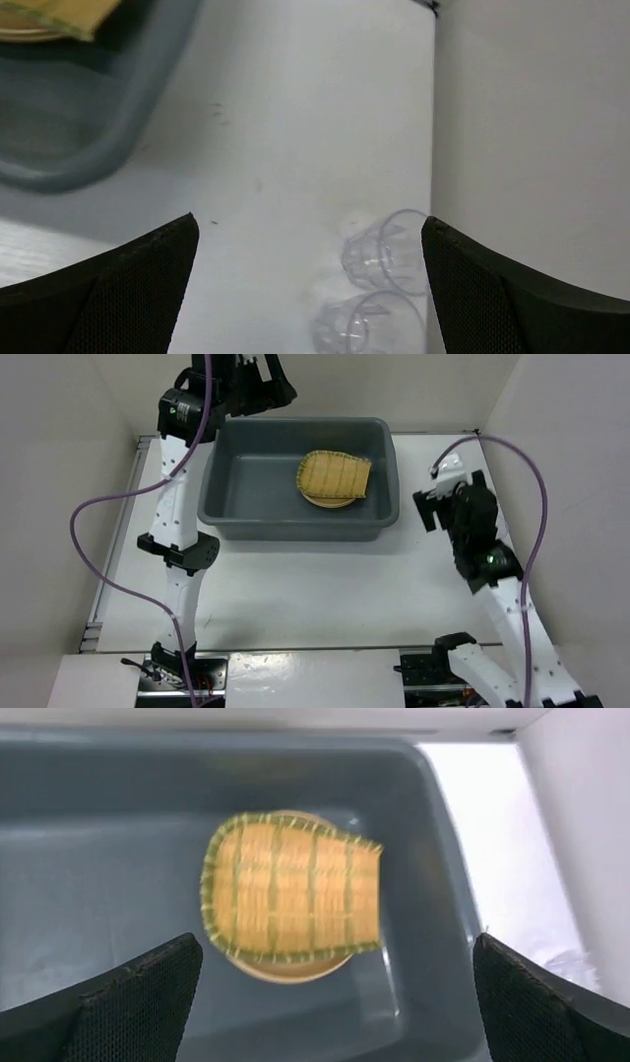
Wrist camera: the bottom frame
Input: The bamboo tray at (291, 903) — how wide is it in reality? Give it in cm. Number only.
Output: 20.8
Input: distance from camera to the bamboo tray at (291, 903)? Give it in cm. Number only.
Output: 55.6
